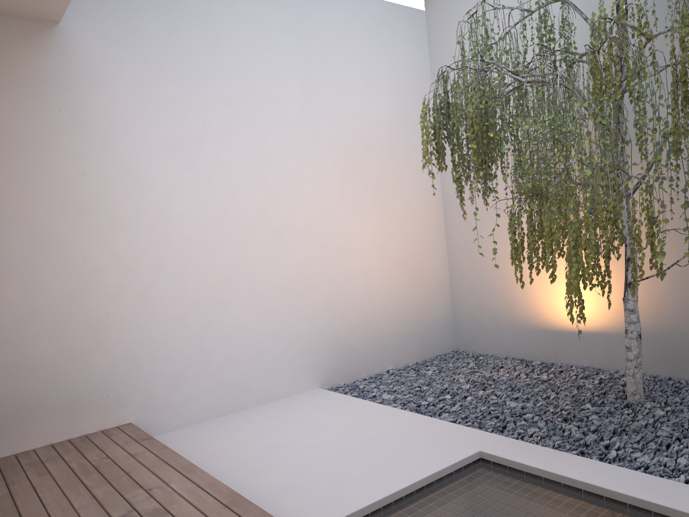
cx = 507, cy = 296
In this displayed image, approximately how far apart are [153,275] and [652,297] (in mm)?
3394

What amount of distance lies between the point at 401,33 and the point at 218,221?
7.77 feet

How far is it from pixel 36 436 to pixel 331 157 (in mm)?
2678

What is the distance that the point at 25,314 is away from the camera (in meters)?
3.27

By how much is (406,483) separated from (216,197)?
2608mm

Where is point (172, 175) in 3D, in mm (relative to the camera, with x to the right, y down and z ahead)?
(-2234, -813, 3789)

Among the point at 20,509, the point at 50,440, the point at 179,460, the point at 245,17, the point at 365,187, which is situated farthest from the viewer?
the point at 365,187

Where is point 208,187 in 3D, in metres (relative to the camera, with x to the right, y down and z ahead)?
(-2.08, -0.76, 3.95)

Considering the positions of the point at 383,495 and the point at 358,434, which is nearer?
the point at 383,495

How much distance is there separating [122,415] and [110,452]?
0.58m

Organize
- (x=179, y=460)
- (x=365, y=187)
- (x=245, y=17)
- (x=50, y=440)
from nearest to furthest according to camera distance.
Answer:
(x=179, y=460)
(x=50, y=440)
(x=245, y=17)
(x=365, y=187)

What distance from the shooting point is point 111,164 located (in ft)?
11.6

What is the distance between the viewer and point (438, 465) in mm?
2846

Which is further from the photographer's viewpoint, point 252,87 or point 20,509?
point 252,87

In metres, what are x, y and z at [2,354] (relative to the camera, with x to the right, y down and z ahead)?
(-2.83, 0.33, 3.20)

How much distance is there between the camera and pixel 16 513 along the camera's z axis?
8.02ft

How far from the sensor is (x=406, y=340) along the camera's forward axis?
5215 millimetres

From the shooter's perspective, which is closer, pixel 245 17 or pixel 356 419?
pixel 356 419

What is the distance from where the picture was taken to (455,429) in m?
3.34

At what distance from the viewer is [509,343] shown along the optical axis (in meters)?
5.12

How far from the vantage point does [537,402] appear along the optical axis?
3777 mm

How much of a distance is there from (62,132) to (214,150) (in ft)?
2.79

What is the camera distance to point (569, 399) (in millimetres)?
3794
